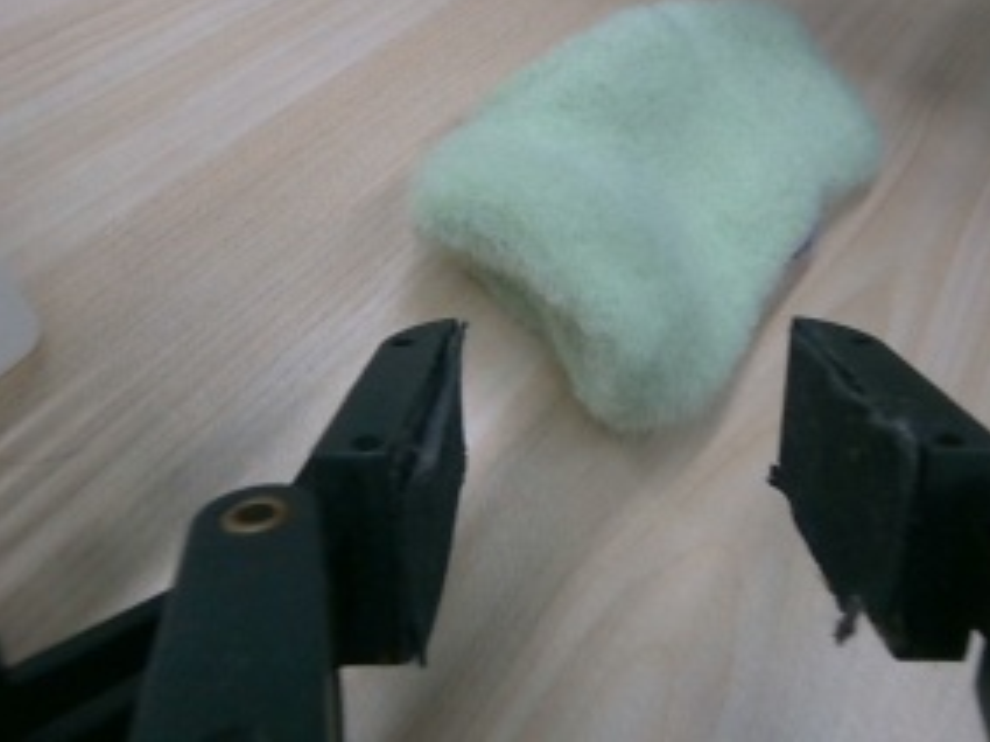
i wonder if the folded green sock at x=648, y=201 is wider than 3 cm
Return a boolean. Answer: True
